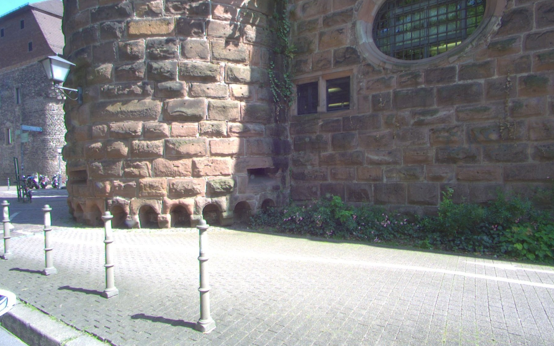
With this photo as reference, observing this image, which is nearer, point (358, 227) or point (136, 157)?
point (358, 227)

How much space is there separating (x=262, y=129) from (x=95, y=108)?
3.87 meters

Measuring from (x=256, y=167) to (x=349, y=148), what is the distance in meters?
2.28

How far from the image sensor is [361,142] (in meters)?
7.10

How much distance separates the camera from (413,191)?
6.49 meters

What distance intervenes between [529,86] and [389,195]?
124 inches

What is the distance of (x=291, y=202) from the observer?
26.5ft

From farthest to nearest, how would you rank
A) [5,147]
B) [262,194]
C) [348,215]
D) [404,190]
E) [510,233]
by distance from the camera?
[5,147] → [262,194] → [404,190] → [348,215] → [510,233]

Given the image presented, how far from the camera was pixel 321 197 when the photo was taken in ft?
25.3

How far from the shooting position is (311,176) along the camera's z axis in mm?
7822

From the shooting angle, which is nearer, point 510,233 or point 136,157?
point 510,233

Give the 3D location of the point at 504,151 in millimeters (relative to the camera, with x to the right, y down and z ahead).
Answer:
(4306, -391, 5631)

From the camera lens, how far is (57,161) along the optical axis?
35556mm

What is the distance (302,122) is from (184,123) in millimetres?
2932

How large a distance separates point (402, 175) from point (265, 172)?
3.40m

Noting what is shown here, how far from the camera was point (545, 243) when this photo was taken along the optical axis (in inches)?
174

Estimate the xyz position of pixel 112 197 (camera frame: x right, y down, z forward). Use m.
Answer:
(-3.77, 0.53, 7.00)

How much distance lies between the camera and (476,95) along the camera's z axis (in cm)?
587

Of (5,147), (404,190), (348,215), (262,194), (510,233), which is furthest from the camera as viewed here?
(5,147)

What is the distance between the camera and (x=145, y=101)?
22.3 feet

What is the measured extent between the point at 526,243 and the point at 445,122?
2.61 m

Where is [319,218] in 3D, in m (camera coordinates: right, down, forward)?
(0.87, 0.89, 6.16)

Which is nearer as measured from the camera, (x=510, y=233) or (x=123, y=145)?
(x=510, y=233)
